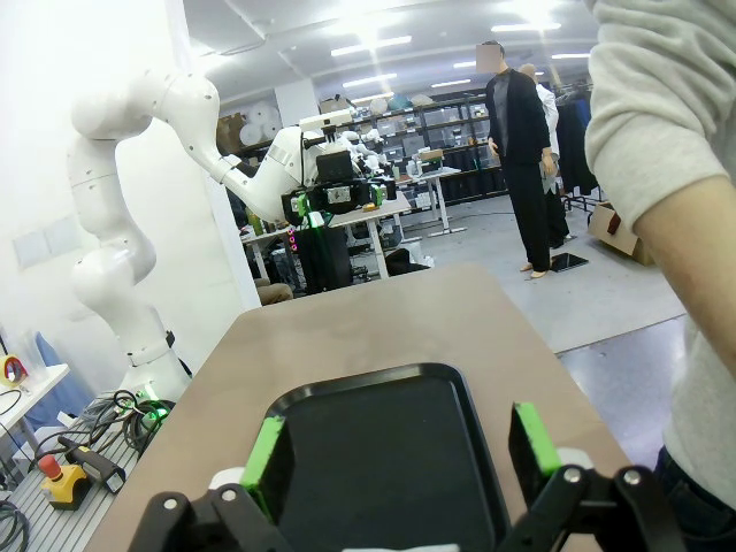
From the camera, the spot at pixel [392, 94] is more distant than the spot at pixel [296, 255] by 1.38 metres.
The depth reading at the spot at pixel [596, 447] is 0.34 metres.
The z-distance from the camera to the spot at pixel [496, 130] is 2.87 metres.
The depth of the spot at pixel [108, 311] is 0.70 metres.
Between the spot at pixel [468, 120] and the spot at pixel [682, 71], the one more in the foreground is the spot at pixel [682, 71].
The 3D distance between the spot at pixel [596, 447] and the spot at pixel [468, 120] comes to 5.62 metres.
